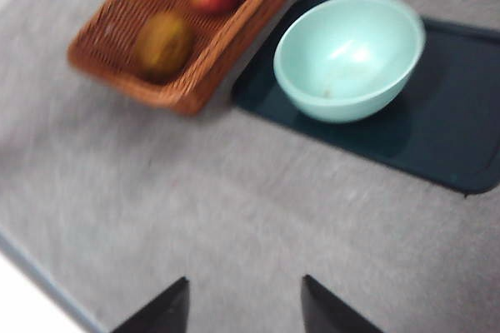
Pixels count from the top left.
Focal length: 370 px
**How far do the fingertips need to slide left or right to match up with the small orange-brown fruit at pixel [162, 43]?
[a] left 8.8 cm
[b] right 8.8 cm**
[a] left 8.8 cm

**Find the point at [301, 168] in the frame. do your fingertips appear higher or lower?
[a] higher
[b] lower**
[b] lower

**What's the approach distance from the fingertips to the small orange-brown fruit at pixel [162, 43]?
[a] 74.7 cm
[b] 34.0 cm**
[b] 34.0 cm

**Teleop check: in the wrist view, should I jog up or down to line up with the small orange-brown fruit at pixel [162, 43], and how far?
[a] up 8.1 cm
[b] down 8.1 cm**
[a] up 8.1 cm

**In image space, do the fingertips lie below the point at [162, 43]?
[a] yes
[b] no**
[a] yes

